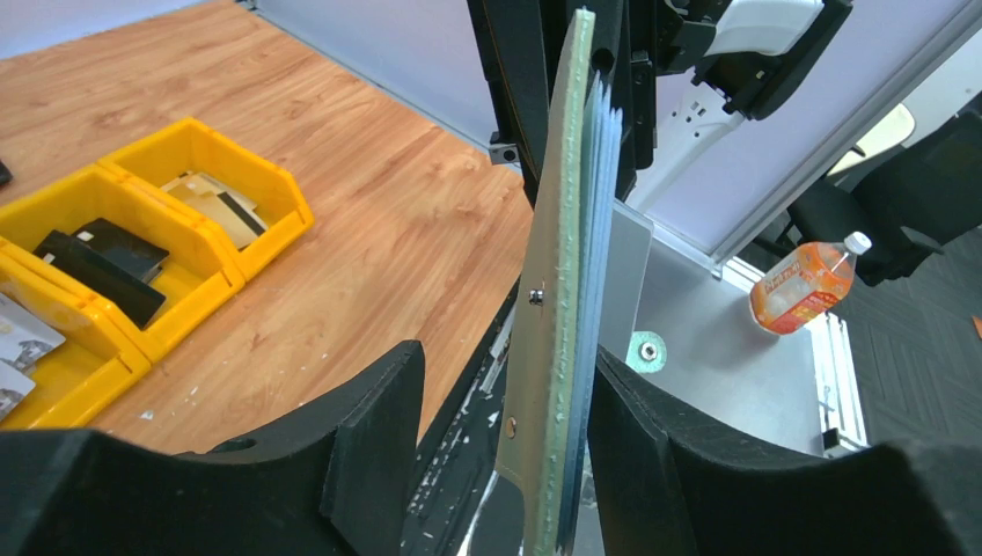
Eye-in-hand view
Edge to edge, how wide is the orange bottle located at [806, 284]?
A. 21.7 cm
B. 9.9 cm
B
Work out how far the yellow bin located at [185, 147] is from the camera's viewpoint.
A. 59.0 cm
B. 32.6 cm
A
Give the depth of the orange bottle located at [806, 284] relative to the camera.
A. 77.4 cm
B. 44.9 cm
A
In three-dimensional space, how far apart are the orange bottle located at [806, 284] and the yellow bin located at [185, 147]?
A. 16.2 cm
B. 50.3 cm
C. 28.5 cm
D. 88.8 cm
D
